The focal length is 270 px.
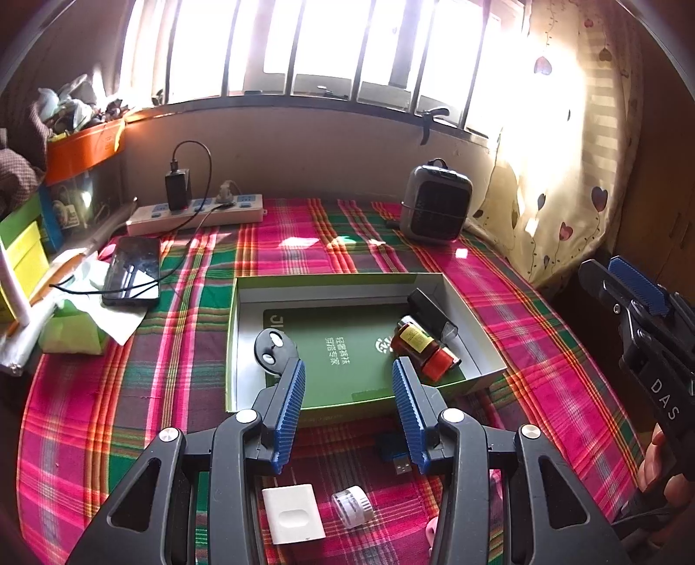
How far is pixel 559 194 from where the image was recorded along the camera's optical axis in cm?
47.7

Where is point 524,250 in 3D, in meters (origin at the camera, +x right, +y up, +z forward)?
(0.439, 0.109, 0.549)

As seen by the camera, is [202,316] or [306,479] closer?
[306,479]

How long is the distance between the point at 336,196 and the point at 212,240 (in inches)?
12.17

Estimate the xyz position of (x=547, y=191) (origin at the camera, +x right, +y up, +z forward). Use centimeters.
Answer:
(49.3, 25.3, 48.2)

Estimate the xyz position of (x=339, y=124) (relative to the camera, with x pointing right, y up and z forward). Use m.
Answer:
(-0.016, 0.359, 0.483)

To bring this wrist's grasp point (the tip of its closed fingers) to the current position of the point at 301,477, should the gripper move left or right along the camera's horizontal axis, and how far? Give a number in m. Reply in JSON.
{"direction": "left", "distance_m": 0.032}

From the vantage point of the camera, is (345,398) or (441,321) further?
(441,321)

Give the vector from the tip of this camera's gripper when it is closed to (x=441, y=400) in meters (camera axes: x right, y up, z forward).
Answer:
(0.034, -0.003, -0.045)

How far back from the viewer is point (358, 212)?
513mm

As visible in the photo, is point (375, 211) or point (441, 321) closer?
point (441, 321)

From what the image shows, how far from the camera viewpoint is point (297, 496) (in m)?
0.129

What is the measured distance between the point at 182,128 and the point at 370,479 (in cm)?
65.7

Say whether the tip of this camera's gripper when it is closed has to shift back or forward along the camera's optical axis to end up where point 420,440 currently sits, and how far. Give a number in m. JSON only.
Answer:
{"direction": "back", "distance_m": 0.060}

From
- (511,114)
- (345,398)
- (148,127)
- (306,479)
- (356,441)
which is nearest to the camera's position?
(306,479)

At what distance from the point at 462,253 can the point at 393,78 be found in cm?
47.3

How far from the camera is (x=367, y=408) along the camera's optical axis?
179 millimetres

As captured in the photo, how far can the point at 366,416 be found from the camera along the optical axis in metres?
0.190

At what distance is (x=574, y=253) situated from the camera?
0.492 meters

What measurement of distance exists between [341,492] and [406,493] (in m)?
0.054

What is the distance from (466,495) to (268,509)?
0.135 metres

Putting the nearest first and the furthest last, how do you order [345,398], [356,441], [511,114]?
[356,441] < [345,398] < [511,114]

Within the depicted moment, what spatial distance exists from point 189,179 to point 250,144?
16.6cm

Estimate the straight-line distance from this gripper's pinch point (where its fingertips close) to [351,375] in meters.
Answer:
0.103

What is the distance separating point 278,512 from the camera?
4.63 inches

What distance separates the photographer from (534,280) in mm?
534

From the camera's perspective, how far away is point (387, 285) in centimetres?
30.4
